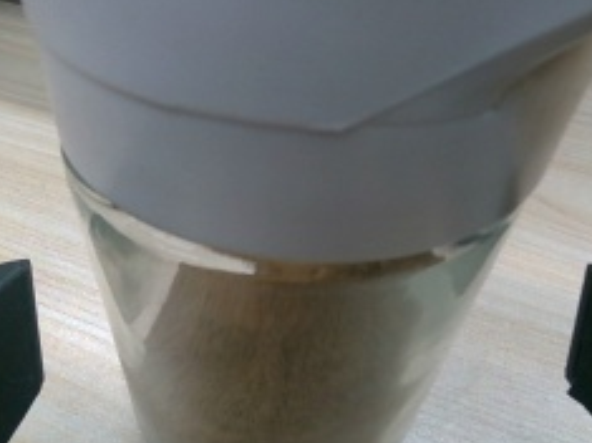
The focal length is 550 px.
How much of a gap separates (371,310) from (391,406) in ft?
0.105

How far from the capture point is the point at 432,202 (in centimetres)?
6.1

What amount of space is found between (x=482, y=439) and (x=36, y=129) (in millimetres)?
187

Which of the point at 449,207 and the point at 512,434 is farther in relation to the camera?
the point at 512,434

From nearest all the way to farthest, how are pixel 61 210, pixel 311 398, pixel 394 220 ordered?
pixel 394 220 → pixel 311 398 → pixel 61 210

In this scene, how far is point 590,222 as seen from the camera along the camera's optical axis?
206 millimetres

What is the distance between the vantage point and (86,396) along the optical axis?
5.30 inches

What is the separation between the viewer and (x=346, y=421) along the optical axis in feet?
0.298

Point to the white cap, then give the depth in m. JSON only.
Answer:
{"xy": [285, 101], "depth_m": 0.049}

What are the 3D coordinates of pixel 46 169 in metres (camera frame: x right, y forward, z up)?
(-0.090, 0.192, 0.019)

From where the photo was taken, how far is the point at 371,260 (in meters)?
0.065

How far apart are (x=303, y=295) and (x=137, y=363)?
0.039m

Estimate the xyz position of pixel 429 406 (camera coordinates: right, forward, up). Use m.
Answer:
(0.034, 0.144, -0.048)

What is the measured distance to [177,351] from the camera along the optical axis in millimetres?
79

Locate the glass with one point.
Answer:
(285,366)

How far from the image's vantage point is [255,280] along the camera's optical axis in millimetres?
65

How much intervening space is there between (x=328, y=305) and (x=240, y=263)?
1.3 centimetres

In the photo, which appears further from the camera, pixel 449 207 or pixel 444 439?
pixel 444 439

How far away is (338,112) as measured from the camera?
0.050 meters
